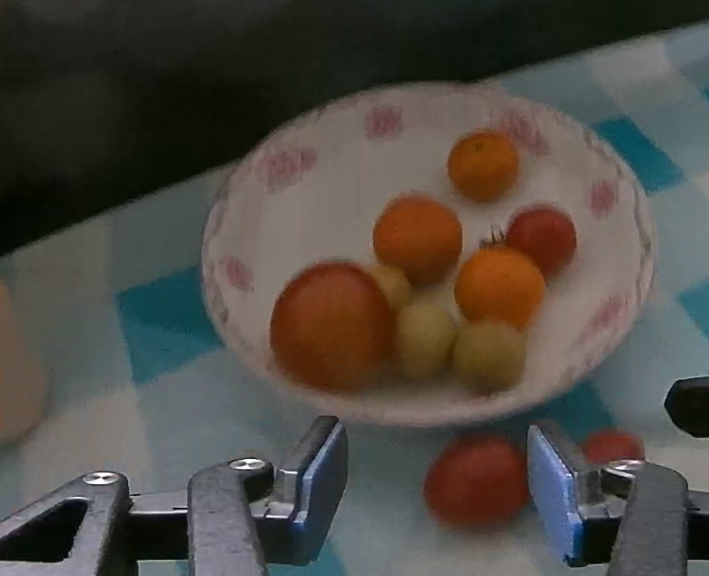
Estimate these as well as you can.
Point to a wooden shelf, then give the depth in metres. I can't see the wooden shelf here.
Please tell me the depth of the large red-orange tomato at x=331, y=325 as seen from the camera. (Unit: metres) 0.216 m.
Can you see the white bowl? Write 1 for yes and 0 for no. 1
